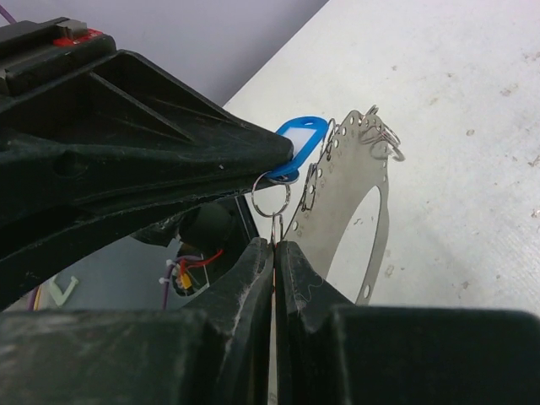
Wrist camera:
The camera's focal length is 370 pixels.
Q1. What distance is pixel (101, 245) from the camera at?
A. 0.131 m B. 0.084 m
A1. A

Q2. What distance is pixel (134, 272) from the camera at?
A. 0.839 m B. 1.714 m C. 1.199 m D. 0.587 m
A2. D

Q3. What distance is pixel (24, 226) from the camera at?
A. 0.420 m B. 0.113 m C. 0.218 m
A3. B

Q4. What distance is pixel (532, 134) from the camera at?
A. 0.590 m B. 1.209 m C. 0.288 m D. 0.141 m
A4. C

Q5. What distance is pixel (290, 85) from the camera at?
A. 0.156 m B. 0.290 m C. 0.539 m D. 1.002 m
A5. C

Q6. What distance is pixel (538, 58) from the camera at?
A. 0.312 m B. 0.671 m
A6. A

